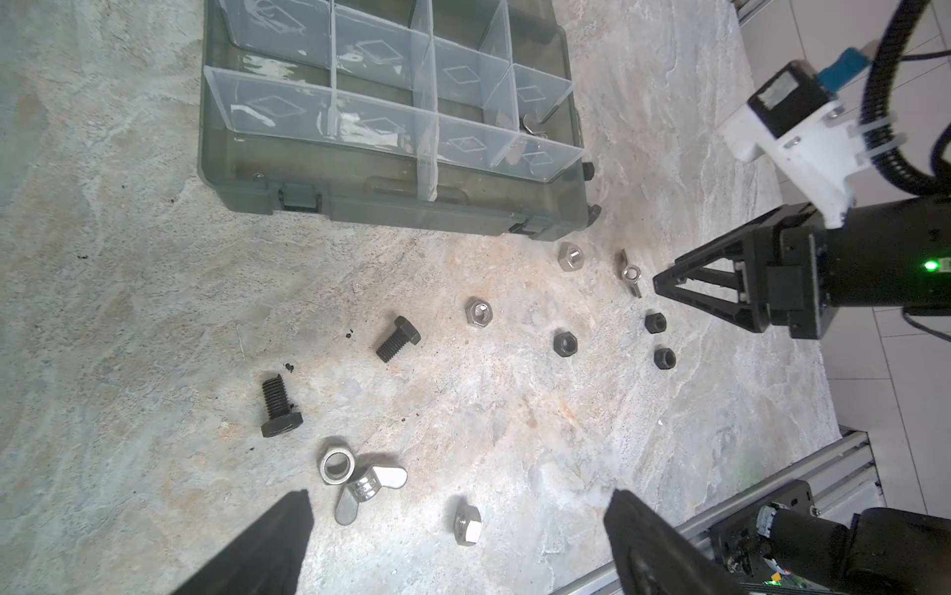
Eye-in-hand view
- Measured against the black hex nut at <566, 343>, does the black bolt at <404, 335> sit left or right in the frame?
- left
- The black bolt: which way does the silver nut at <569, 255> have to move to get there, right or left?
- left
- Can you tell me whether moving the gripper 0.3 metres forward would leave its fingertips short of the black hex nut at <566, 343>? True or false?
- false
